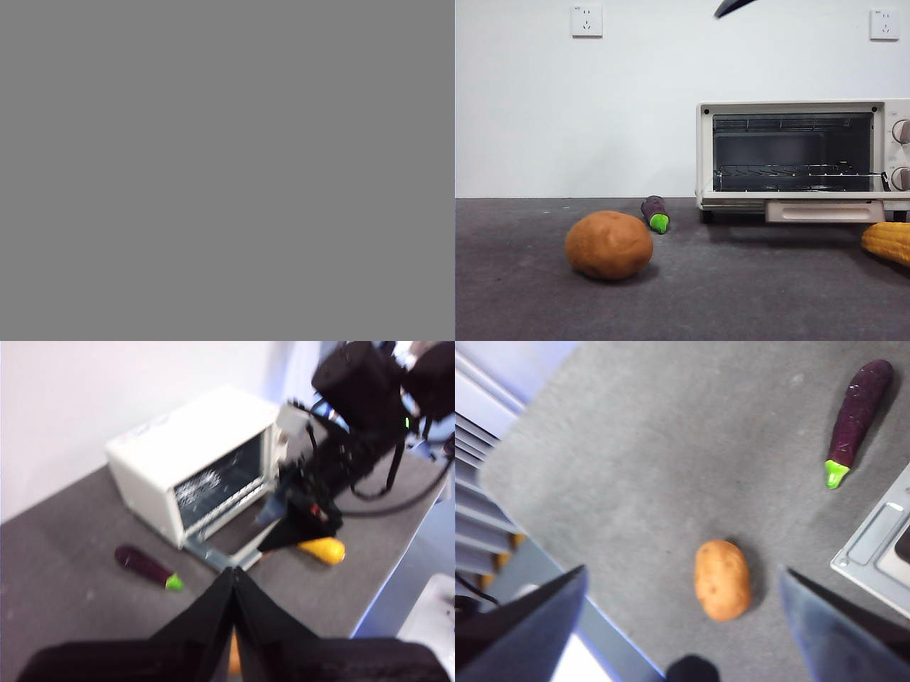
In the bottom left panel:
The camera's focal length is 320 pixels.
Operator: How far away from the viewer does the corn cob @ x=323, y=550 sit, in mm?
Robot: 648
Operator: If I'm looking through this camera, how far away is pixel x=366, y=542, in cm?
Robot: 70.5
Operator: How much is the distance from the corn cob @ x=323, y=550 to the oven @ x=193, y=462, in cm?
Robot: 31.1
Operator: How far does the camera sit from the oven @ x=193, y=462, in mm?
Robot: 590
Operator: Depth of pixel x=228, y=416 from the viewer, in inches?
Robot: 27.3
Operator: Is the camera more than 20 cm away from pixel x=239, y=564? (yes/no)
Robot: yes
